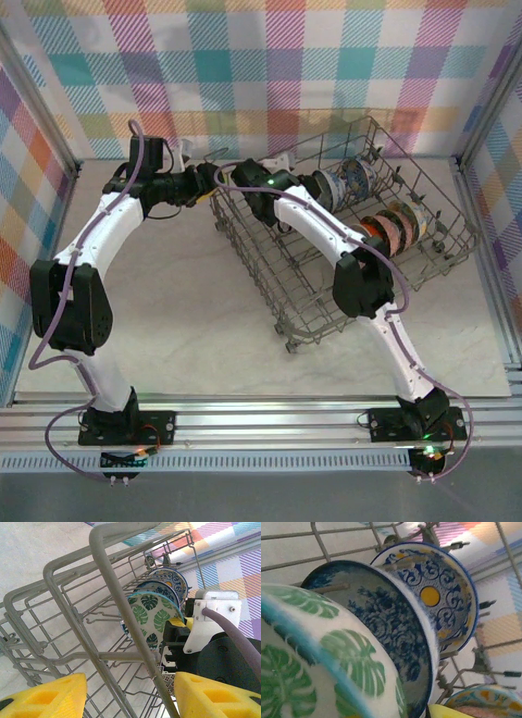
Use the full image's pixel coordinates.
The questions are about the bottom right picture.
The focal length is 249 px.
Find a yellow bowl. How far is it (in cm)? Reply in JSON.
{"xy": [437, 598], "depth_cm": 27.6}
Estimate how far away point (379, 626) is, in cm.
20.0
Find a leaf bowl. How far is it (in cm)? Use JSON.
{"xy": [283, 673], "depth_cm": 13.2}
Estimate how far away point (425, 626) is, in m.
0.131
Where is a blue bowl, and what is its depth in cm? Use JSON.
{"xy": [381, 613], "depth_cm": 19.5}
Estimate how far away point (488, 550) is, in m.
0.542
